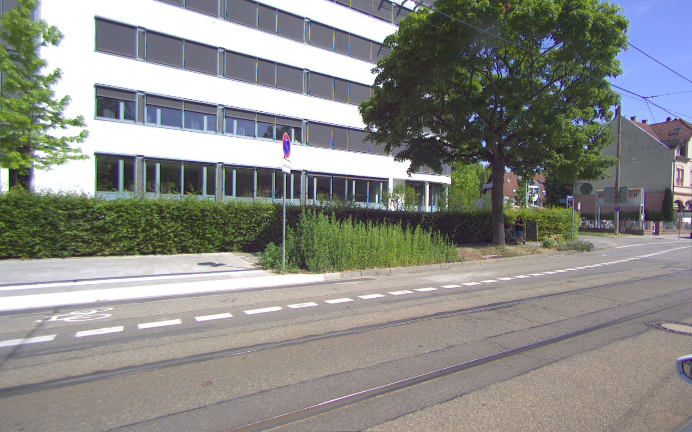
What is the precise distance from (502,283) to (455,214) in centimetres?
1076

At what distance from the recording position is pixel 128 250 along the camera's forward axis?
11.0m

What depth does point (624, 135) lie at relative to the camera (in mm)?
49946

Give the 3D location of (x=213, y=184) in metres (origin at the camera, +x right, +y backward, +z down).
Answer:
(-7.55, -19.81, -1.86)

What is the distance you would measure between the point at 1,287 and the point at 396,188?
20.0 m

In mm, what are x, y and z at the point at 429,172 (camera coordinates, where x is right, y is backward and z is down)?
(6424, -28252, -3505)

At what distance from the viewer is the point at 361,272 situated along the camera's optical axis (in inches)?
371

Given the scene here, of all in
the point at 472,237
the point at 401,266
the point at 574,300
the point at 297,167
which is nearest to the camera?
the point at 574,300

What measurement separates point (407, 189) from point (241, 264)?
1529 cm

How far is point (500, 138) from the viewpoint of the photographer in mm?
14627

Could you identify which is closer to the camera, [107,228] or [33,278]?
[33,278]

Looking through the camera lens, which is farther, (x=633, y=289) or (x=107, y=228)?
(x=107, y=228)

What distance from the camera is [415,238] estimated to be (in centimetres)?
1177

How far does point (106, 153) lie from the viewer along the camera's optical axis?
19.9m

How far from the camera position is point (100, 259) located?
9.28 m

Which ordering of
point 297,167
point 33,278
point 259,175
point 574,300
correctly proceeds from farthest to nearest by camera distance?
point 259,175 > point 297,167 > point 33,278 > point 574,300

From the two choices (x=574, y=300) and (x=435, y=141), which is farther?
(x=435, y=141)

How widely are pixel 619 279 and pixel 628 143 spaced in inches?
2104

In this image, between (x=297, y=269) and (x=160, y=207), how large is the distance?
5704 millimetres

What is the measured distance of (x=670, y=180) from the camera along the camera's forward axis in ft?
150

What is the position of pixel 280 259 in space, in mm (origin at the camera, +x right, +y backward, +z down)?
(-1802, -9325, 1034)

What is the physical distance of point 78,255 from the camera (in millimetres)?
9827

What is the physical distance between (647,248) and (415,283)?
1630cm
